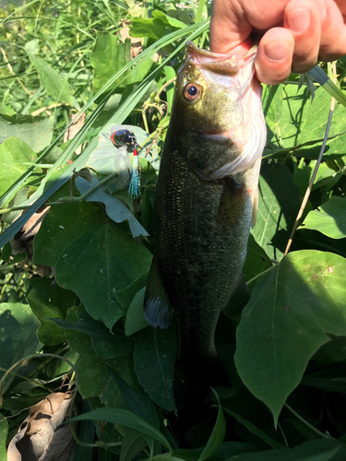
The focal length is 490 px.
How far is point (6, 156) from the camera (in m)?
0.373
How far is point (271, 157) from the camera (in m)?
0.356
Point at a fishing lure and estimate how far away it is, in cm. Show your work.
Location: (136, 164)
Endpoints: (123, 129), (138, 195)
Apparent size = √((138 - 123)² + (195 - 129)²) = 68 px
Actual size ≈ 4.7 cm
Depth = focal length × actual size / apparent size = 490 × 4.7 / 68 = 33.9 cm
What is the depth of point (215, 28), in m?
0.276
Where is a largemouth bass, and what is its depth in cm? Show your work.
Location: (205, 210)
Endpoints: (185, 404), (221, 55)
Apparent size = √((221 - 185)² + (404 - 55)²) = 351 px
Actual size ≈ 19.4 cm
Depth = focal length × actual size / apparent size = 490 × 19.4 / 351 = 27.1 cm
